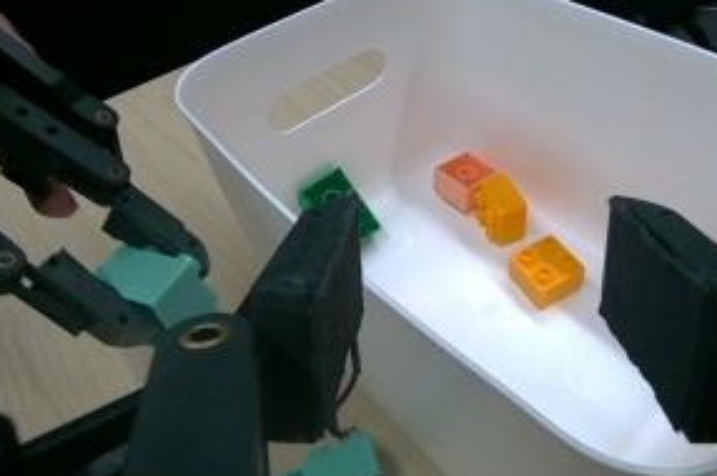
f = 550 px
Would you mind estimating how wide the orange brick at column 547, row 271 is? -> 3.4 centimeters
